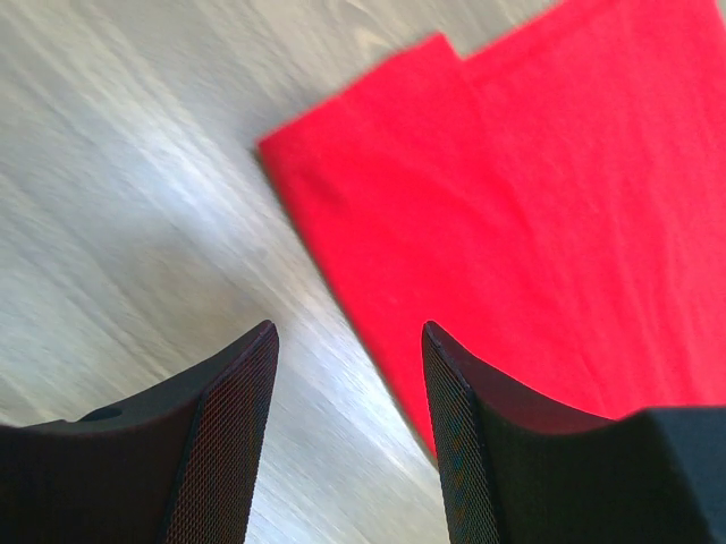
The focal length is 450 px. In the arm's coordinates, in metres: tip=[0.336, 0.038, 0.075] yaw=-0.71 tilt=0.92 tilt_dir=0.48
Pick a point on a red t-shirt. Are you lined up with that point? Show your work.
Red t-shirt: pixel (520, 195)
Spot straight below the gripper: (295, 313)
Gap right in the image ≈ 0.129 m
Gap up in the image ≈ 0.059 m
Image right, in the arm's axes = (cos(yaw), sin(yaw)) = (cos(-0.71), sin(-0.71)) = (0.758, -0.652)
Image up, in the arm's axes = (-sin(yaw), cos(yaw)) = (0.652, 0.758)
Move = gap right × image right + gap up × image up = 0.129 × (0.758, -0.652) + 0.059 × (0.652, 0.758) = (0.136, -0.039) m
New position = tip + move = (0.336, 0.038) + (0.136, -0.039) = (0.472, -0.001) m
Distance to move = √(0.136² + (-0.039)²) = 0.141 m
Lined up (within 0.02 m)? 0.141 ≥ 0.02, so no
